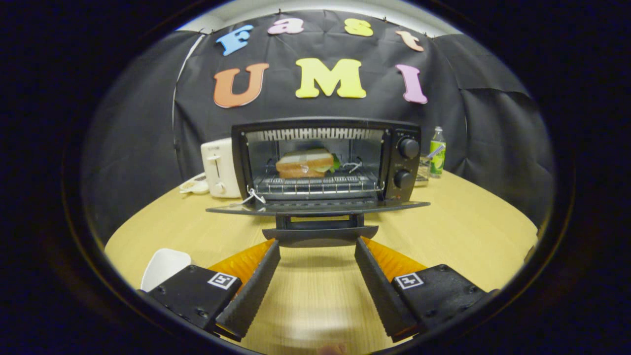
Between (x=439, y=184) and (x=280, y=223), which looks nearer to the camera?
(x=280, y=223)

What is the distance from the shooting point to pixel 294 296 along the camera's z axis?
12.7 centimetres

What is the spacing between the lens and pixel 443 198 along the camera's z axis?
1.089 ft

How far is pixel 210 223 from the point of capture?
255mm

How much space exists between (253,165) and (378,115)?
0.686 m

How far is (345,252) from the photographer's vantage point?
0.663 ft

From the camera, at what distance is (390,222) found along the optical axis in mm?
268

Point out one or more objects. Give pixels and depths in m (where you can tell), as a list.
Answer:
- white dish (164, 266)
- bench (443, 231): 0.212 m
- white toaster (219, 167): 0.324 m
- door handle (319, 233): 0.141 m
- green bottle (437, 151): 0.363 m
- black toaster oven (315, 123): 0.234 m

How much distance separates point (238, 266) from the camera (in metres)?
0.087

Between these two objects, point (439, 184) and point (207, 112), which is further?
point (207, 112)

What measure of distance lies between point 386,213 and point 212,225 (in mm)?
355

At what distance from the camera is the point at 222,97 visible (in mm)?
602

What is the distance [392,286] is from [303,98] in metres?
0.817

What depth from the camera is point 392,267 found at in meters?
0.087

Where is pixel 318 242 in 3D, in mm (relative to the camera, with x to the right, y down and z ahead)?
(-2, 70, 143)

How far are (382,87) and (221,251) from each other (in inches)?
37.84

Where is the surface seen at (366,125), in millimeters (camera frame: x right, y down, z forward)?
(76, -102, 240)

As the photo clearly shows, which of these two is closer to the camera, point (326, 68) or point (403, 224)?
point (403, 224)
